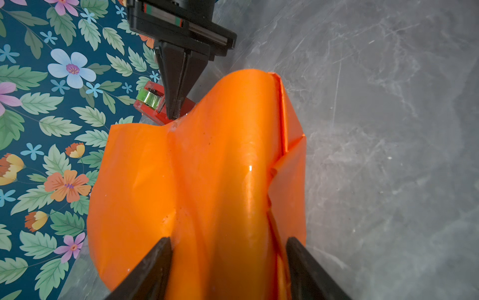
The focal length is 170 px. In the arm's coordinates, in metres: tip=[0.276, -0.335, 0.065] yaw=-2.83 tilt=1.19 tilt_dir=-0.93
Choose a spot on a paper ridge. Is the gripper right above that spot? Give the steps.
Paper ridge: pixel (207, 169)
Going straight down, the gripper lands at: (228, 248)
Offset right in the image ≈ 0.009 m, after correcting for the viewing angle (in raw pixels, the point is left of the landing spot)
Offset up in the image ≈ 0.032 m
Image right, in the arm's axes = (cos(yaw), sin(yaw)) = (cos(-2.83), sin(-2.83)) = (-0.952, -0.307)
Image up, in the arm's axes = (-sin(yaw), cos(yaw)) = (0.307, -0.952)
Move = offset right × image right + offset up × image up = 0.009 × (-0.952, -0.307) + 0.032 × (0.307, -0.952) = (0.001, -0.033) m
New position = tip + move = (0.276, -0.335) + (0.001, -0.033) = (0.277, -0.368) m
Length of the move = √(0.001² + (-0.033)²) = 0.033 m
Lined up (within 0.02 m)? 0.033 ≥ 0.02, so no
